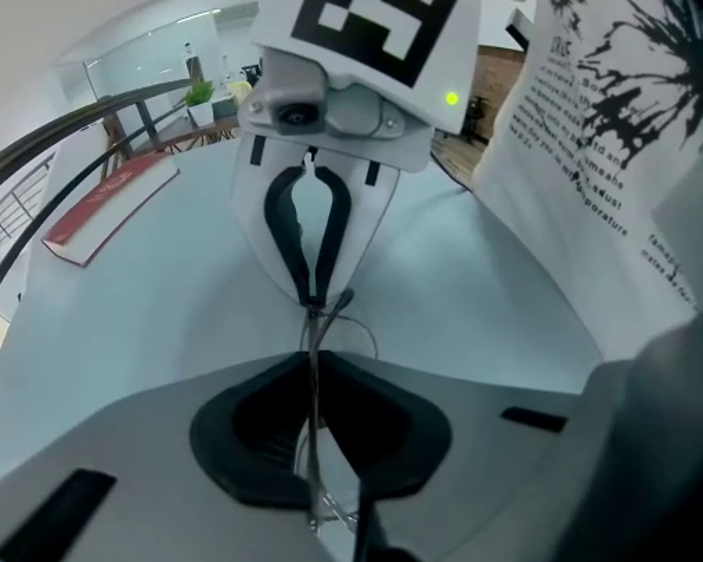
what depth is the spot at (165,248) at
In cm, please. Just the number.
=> 19.4
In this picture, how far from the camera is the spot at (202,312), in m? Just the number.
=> 0.157
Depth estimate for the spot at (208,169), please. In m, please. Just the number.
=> 0.317
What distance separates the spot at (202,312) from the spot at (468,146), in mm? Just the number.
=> 3517
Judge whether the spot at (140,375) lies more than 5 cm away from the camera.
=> Yes.
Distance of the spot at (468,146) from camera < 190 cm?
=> No.
